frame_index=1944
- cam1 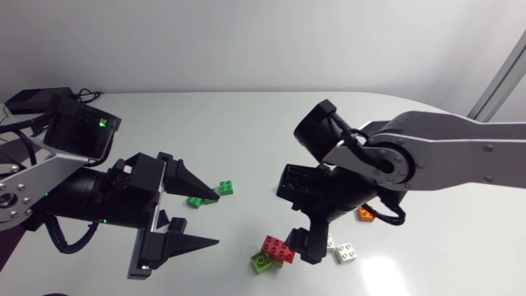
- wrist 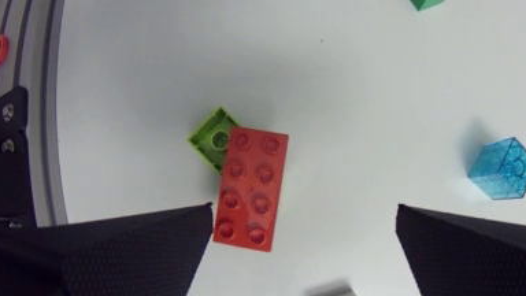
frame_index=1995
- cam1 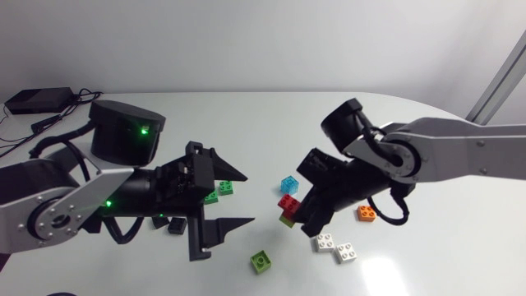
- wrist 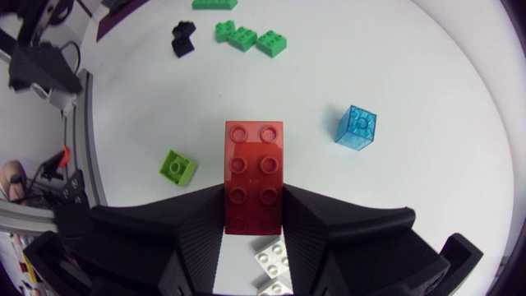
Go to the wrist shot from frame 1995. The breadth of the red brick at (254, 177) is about 3 centimeters.
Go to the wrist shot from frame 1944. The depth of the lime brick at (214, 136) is 19 centimeters.
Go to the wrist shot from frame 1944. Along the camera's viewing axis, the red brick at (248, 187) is 16 centimeters out.
